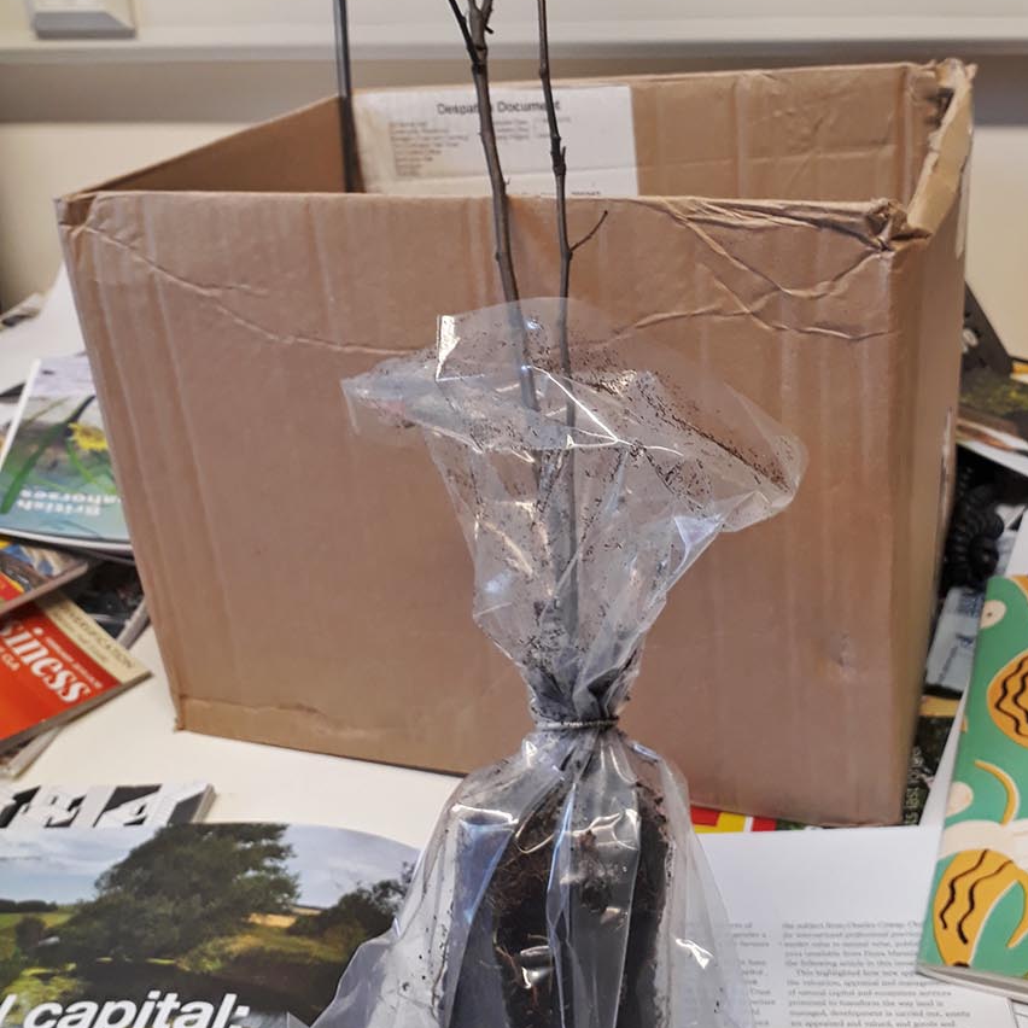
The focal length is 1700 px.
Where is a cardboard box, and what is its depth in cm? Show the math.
Position in the image: (375, 532)
Edge pixels: (111, 442), (955, 403)
Size in pixels = sqrt((955 - 111)^2 + (442 - 403)^2) = 845 px
Physical size: about 33.2 cm
Depth = focal length * physical size / size in pixels = 1700 * 33.2 / 845 = 66.8 cm
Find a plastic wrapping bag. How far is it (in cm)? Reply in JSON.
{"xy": [584, 822], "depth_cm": 53.0}
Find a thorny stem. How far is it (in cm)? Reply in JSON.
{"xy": [466, 19], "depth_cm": 57.6}
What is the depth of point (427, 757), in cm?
71.9
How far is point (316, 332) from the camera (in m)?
0.653
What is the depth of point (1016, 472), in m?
0.879
